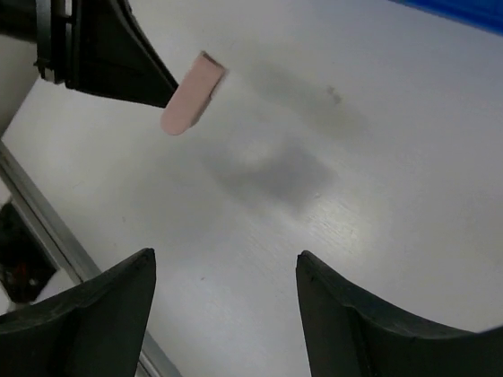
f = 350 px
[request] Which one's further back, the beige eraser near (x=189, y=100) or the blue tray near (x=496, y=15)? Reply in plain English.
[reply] Depth comparison of the beige eraser near (x=189, y=100) and the blue tray near (x=496, y=15): the farther is the blue tray.
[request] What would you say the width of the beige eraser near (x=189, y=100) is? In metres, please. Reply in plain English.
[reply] To grasp the beige eraser near (x=189, y=100), the gripper must open about 0.025 metres.
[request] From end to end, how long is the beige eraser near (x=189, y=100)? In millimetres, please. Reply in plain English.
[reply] In the real world, the longest dimension of the beige eraser near (x=189, y=100) is about 64 millimetres.
